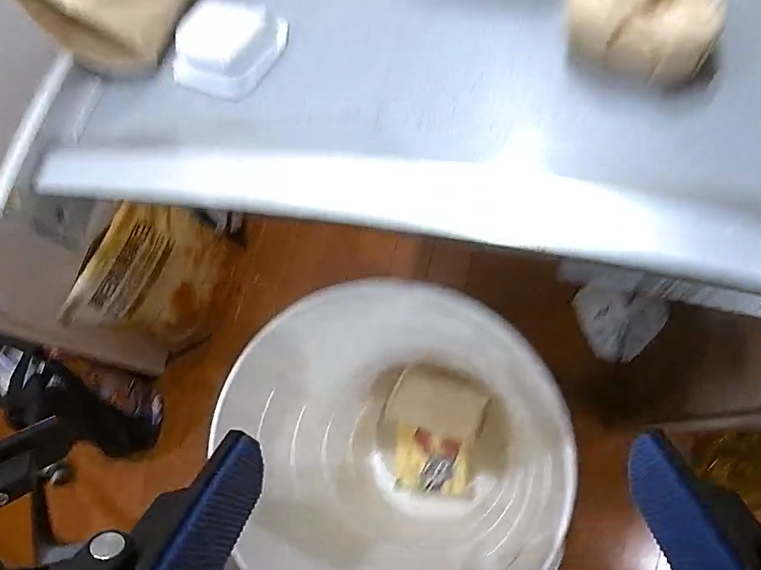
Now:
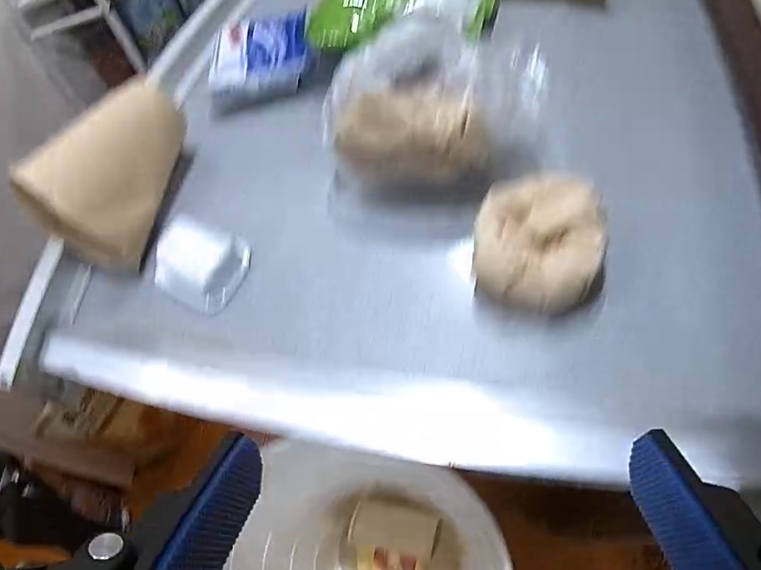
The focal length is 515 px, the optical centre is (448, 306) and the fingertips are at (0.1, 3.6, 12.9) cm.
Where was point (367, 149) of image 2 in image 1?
out of view
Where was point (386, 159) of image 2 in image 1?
out of view
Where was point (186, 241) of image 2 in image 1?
[212, 20]
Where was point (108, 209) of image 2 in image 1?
[124, 1]
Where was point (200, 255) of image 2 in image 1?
[227, 31]
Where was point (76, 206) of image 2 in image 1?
[87, 0]
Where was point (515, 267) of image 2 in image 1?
[619, 20]
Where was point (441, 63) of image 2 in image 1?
out of view
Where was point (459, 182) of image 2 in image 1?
out of view
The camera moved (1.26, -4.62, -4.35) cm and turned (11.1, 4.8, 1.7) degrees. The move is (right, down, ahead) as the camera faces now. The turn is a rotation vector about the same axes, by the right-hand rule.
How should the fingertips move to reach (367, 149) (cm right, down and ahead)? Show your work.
Match in image 1: out of view, so can't triangulate
Depth ~ 20.7 cm
Right of the camera ~ -3.4 cm
Down from the camera ~ -6.6 cm
From the fingertips = (right, down, depth) - fingertips = (-3.4, -6.6, 20.7) - (0.1, 3.6, 12.9) = (-3.5, -10.2, 7.8) cm
Between the fingers? no
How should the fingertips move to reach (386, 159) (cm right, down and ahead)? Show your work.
Match in image 1: out of view, so can't triangulate
Depth ~ 21.0 cm
Right of the camera ~ -2.6 cm
Down from the camera ~ -6.2 cm
From the fingertips = (right, down, depth) - fingertips = (-2.6, -6.2, 21.0) - (0.1, 3.6, 12.9) = (-2.7, -9.8, 8.1) cm
Between the fingers? no
